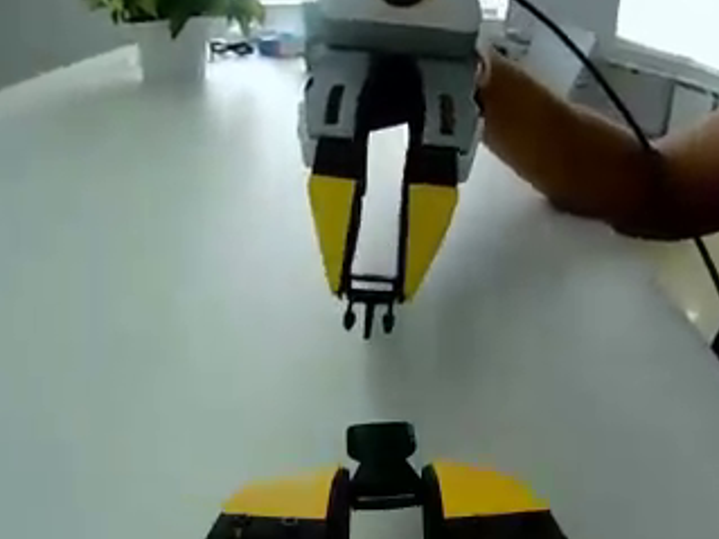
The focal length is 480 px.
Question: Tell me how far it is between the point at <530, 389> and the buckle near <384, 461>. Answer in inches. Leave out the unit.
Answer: 4.9

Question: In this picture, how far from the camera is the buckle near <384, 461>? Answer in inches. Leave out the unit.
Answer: 5.1

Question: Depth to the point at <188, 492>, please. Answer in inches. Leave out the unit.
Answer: 6.6

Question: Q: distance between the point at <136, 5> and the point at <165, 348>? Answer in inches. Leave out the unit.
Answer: 31.5

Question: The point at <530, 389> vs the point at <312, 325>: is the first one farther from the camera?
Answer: no

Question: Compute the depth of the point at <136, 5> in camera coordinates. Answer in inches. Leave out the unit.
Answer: 28.9

